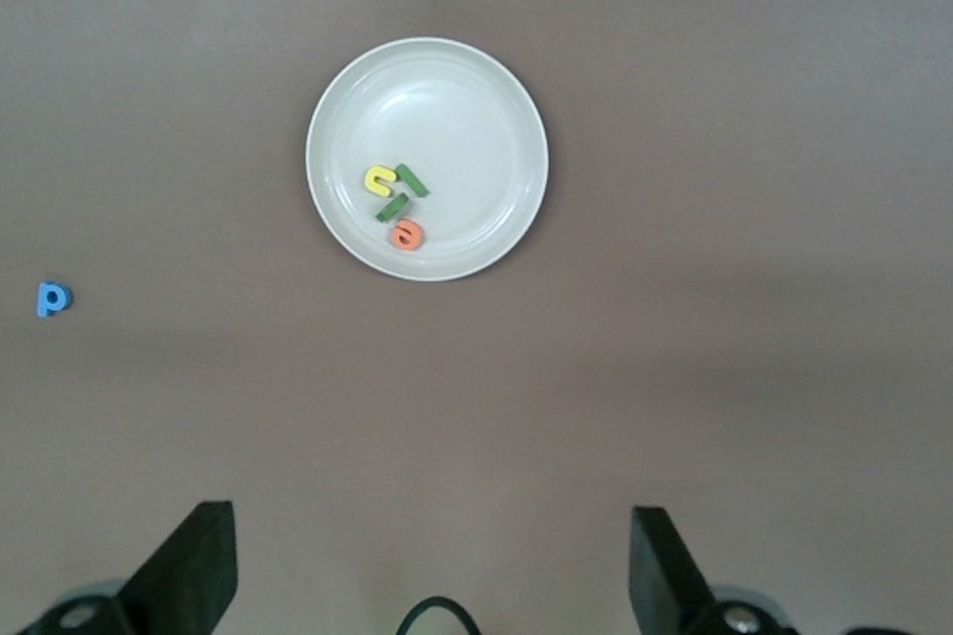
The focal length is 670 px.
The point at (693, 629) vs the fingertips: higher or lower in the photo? lower
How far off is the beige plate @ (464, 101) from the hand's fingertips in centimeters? ~44.4 cm
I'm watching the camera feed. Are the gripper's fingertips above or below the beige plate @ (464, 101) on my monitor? below
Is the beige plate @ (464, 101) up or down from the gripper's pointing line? up
